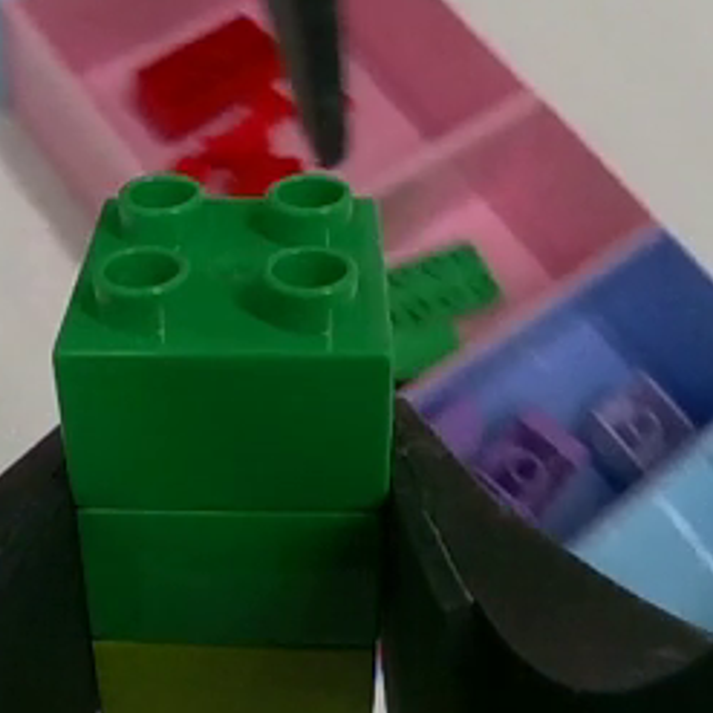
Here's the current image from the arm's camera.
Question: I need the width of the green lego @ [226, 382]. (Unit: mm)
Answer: 31 mm

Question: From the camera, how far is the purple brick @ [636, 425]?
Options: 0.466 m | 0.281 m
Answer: 0.466 m

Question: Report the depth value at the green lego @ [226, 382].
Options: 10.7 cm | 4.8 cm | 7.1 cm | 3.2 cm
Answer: 10.7 cm

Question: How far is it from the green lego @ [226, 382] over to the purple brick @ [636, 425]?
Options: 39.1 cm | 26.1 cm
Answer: 39.1 cm

